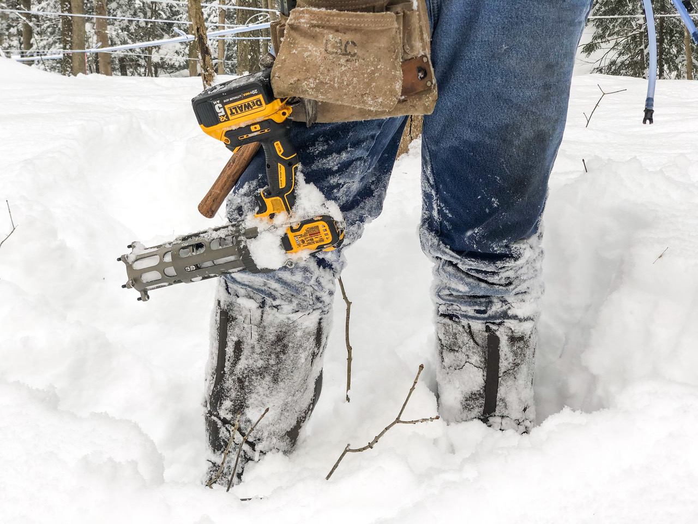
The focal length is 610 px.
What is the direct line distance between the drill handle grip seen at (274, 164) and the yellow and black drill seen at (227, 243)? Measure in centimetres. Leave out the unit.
11.8
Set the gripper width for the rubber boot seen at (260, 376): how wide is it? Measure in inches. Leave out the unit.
6.3
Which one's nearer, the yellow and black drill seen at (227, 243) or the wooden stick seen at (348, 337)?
yellow and black drill
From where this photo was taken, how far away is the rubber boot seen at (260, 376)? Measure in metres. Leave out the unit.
0.852
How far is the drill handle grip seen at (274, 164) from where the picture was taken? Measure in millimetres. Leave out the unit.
742
